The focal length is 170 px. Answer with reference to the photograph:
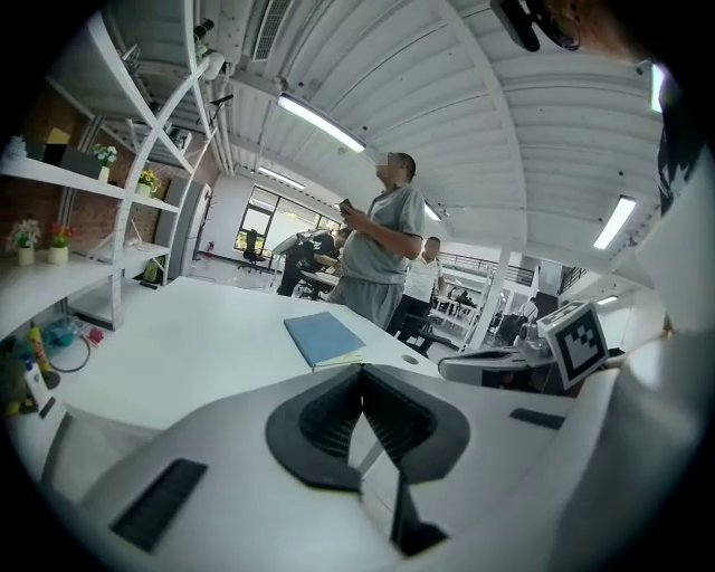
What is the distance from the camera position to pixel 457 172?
2.08 metres

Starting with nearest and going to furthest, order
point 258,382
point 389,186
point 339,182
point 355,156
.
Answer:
point 258,382
point 389,186
point 355,156
point 339,182

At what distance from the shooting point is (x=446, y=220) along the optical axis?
3.74m

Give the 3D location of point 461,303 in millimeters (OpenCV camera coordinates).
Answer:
(2339, 426, 3475)

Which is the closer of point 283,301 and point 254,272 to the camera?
point 283,301

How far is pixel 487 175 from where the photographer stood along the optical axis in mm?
1835

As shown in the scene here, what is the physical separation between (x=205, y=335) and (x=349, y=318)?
547 mm

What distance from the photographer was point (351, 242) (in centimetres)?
86.9

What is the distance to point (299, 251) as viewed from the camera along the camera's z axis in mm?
1949

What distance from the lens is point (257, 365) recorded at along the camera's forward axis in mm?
265

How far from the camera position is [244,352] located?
0.926 ft

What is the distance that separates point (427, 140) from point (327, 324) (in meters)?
2.55

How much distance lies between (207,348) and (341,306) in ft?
2.23

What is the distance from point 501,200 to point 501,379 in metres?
3.38

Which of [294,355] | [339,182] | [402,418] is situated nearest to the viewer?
[402,418]

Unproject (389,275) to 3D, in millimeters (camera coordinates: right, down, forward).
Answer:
(149, -45, 816)

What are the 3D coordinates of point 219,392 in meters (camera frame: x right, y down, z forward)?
(-0.198, 0.154, 0.175)

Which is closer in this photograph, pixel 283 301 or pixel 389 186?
pixel 283 301

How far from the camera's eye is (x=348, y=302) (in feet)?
3.02

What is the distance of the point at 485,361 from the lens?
15.4 cm

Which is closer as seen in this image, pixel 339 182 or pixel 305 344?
pixel 305 344

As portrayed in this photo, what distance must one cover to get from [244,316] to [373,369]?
452 mm

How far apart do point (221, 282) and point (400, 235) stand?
11.090 ft
